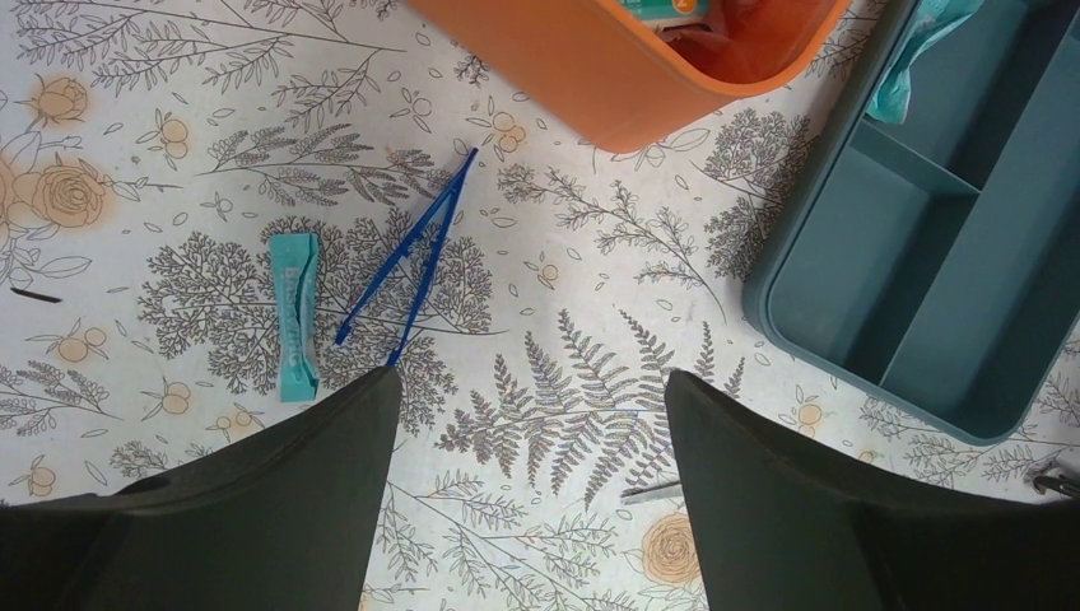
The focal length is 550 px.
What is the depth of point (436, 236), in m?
0.251
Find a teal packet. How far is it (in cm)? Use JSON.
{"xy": [294, 247], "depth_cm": 24.2}
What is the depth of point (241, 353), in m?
0.248
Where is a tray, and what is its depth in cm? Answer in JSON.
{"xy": [912, 285], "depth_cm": 27.0}
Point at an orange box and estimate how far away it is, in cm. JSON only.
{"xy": [568, 47], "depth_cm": 16.5}
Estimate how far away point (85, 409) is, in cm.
24.3
